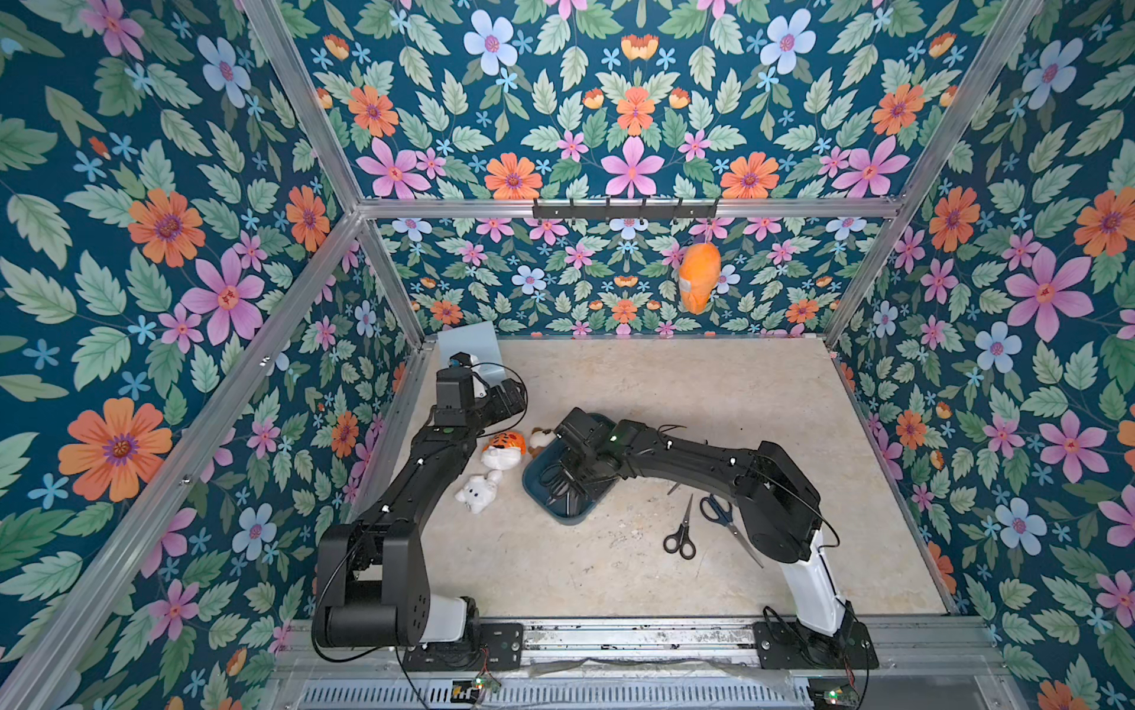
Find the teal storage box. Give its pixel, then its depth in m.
(541, 462), 0.919 m
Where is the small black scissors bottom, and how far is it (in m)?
(681, 542), 0.866 m
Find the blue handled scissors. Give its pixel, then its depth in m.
(719, 507), 0.908 m
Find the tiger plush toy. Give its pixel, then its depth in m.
(505, 450), 0.940 m
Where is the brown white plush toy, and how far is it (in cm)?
(541, 439), 98.9 cm
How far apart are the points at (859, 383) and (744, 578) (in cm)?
63.5
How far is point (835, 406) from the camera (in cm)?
109.5
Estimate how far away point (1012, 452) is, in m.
0.73
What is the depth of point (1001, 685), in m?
0.72
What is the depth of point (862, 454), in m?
1.00
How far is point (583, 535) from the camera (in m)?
0.88
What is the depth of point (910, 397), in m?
0.96
